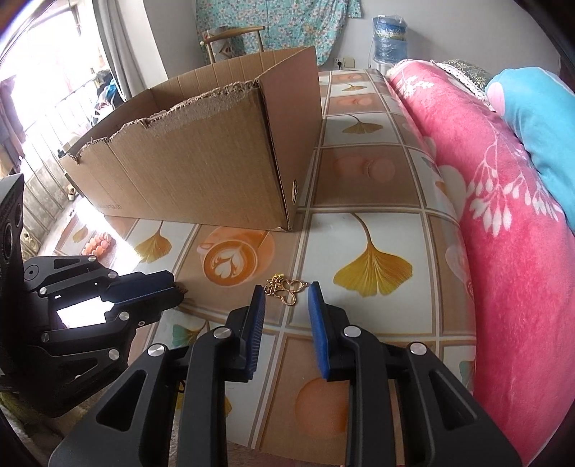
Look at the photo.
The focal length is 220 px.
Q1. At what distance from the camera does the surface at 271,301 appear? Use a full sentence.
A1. From the lens, the surface at 271,301 is about 14.0 centimetres away.

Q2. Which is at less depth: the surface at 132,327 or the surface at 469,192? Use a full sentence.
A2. The surface at 132,327 and the surface at 469,192 differ in depth, and the closer of them is the surface at 132,327.

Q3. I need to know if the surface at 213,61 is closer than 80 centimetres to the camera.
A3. No.

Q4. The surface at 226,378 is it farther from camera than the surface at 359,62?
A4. No.

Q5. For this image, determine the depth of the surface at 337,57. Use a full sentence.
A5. The camera is separated from the surface at 337,57 by 129.3 centimetres.

